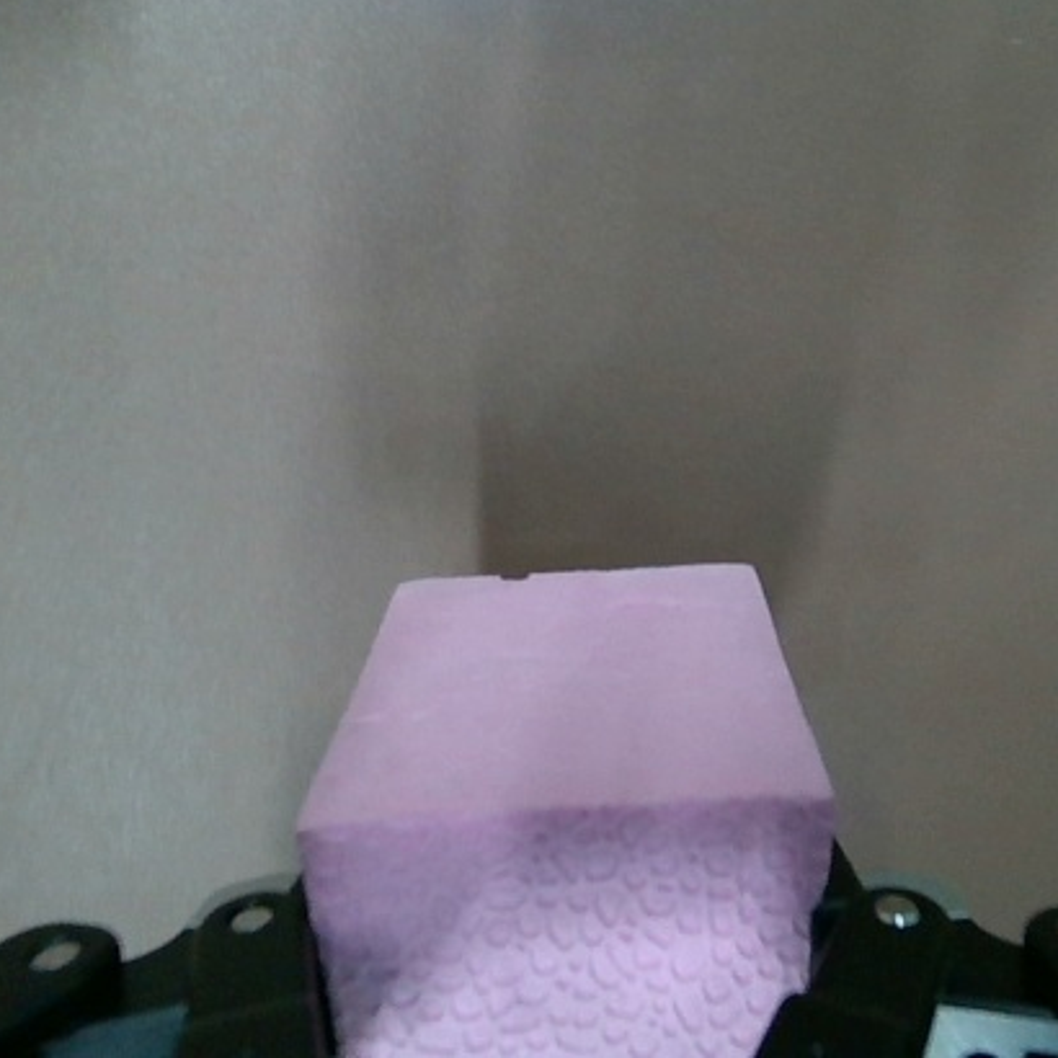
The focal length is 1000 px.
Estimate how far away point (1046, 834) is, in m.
0.25
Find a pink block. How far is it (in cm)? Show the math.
Pixel: (563, 827)
Edge pixels: (303, 811), (832, 811)
Span in pixels = 832 - 303 = 529 px
True span ≈ 6.1 cm
Distance from the camera = focal length × true span / span in pixels = 1000 × 6.1 / 529 = 11.5 cm
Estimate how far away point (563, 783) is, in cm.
11.7
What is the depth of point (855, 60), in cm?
19.9
